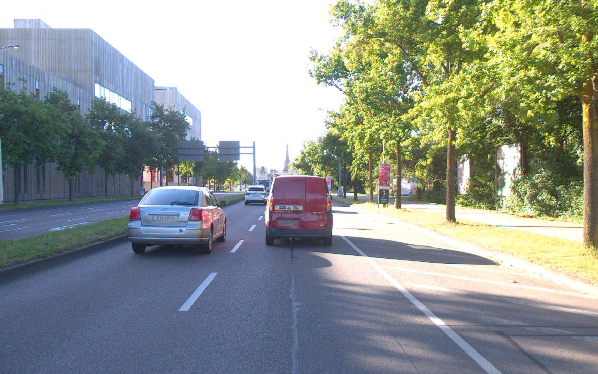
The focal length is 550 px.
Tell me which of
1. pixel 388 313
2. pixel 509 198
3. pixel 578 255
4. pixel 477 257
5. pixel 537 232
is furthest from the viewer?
pixel 509 198

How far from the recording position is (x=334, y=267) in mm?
10507

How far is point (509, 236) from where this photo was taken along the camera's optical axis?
1597 cm

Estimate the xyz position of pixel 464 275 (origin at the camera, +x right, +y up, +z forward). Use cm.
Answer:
(294, -149, 975)

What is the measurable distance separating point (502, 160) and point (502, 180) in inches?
44.0

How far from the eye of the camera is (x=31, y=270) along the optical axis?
9.22 meters

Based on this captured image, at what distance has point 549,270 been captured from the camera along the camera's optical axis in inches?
395

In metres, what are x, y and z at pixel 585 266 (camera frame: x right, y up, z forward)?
(5.17, -1.36, 9.87)

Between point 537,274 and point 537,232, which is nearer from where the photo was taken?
point 537,274

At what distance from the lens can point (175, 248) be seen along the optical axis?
11125 mm

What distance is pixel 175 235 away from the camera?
1087 cm

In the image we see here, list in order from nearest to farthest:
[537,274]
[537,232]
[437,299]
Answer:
[437,299], [537,274], [537,232]

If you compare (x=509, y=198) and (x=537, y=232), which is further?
(x=509, y=198)

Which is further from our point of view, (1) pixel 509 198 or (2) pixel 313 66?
(2) pixel 313 66

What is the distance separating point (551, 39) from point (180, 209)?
7592mm

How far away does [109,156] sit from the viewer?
58.6 meters

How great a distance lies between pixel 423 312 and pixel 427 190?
46.6m

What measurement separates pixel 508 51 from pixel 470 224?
30.1 feet

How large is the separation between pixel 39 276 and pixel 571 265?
928cm

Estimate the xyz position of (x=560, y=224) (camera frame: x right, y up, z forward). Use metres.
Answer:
(9.22, -1.25, 19.32)

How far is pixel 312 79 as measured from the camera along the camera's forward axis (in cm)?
3239

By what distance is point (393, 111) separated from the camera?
93.5ft

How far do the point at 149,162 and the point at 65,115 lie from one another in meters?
29.5
